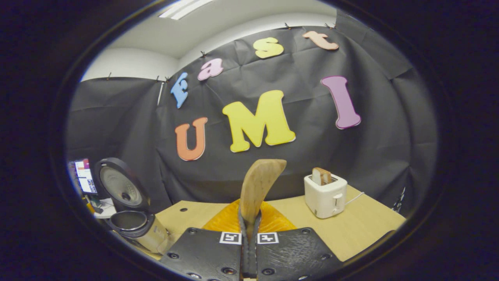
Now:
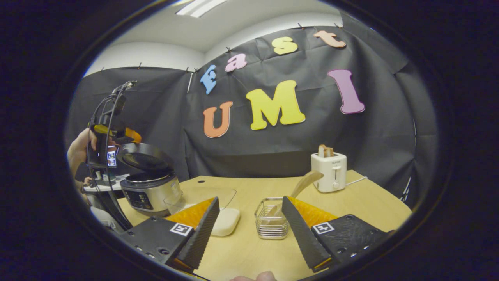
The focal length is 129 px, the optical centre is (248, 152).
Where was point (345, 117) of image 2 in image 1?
[341, 132]
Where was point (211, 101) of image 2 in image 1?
[183, 117]
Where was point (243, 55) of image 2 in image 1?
[219, 60]
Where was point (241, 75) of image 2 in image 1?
[216, 85]
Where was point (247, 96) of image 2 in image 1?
[224, 110]
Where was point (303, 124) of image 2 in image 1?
[293, 143]
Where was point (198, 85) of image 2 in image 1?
[169, 97]
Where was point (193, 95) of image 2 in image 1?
[164, 109]
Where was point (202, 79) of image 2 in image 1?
[172, 90]
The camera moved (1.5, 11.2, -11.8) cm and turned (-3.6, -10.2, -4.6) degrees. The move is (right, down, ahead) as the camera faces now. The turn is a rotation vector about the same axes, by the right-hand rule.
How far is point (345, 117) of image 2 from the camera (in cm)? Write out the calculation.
Same point in image 1: (341, 132)
Lens distortion: too large to triangulate
Depth ≈ 51.4 cm
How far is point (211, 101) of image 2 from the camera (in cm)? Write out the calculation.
Same point in image 1: (183, 117)
Lens distortion: too large to triangulate
Depth ≈ 102.4 cm
